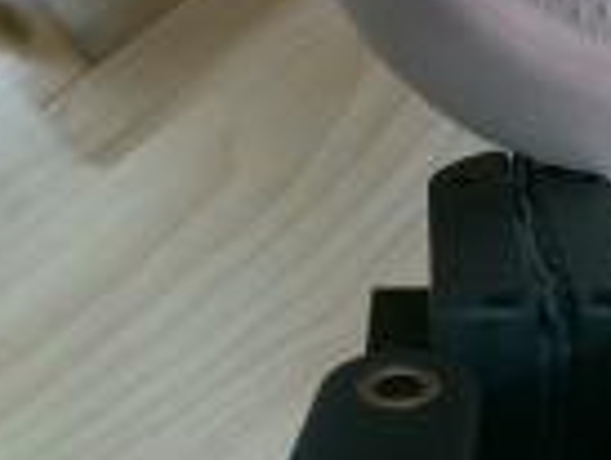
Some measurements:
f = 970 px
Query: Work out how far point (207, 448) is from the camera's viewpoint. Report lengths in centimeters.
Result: 31.6 cm
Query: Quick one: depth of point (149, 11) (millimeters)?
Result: 306 mm
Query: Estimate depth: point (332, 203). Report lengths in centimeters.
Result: 30.7 cm
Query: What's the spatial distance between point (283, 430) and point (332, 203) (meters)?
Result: 0.075 m
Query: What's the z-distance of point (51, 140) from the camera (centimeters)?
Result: 31.3 cm
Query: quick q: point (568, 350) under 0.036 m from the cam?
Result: no
